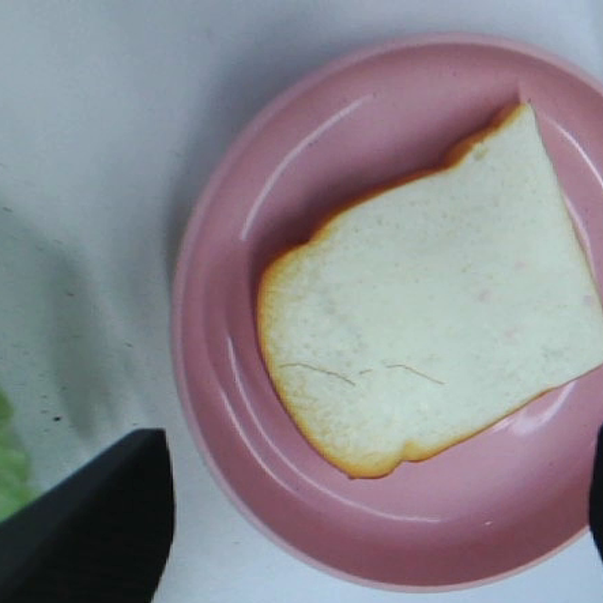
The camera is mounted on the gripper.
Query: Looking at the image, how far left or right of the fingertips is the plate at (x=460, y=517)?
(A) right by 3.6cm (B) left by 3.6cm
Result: A
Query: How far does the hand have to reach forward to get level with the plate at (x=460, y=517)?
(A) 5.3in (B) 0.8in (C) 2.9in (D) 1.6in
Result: A
